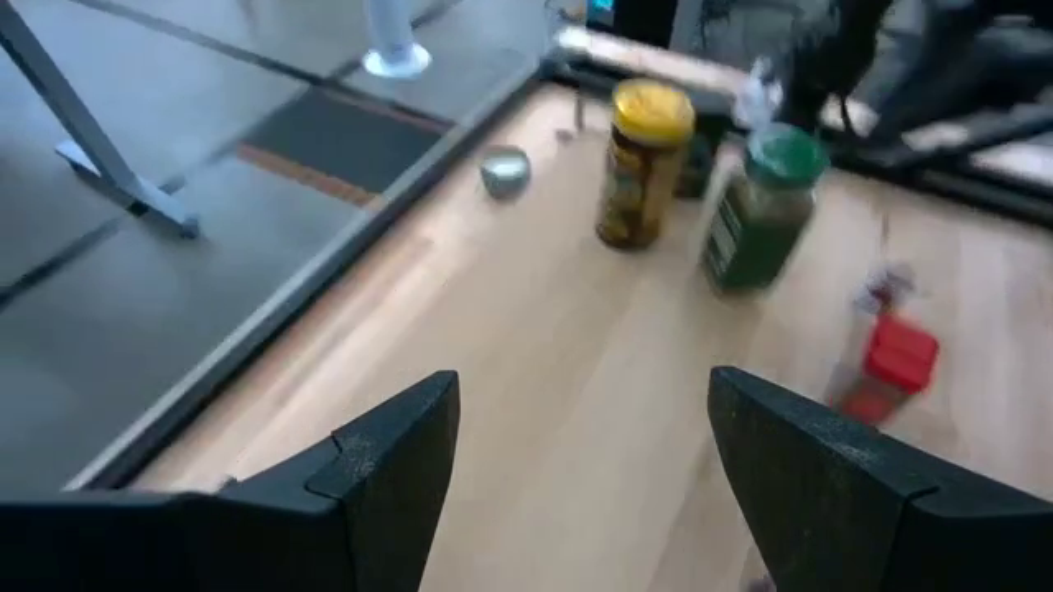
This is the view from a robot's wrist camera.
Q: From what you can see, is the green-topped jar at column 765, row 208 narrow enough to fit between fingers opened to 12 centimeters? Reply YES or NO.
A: YES
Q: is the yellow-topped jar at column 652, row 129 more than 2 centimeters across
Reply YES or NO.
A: YES
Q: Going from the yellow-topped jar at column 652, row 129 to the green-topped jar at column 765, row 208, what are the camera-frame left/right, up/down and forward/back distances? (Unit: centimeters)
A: right 6.7 centimeters, down 4.6 centimeters, forward 0.0 centimeters
